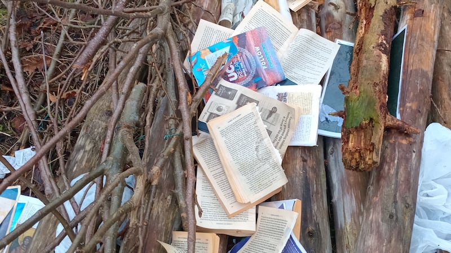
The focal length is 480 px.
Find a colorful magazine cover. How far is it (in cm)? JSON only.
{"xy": [242, 61], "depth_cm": 101.9}
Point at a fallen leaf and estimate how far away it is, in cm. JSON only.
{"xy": [34, 63], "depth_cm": 108.4}
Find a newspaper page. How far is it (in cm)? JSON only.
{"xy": [266, 106], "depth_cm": 96.7}
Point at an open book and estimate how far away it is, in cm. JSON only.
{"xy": [247, 154], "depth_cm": 90.6}
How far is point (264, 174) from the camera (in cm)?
89.4
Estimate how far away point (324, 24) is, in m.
1.115
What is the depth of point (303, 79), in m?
1.027
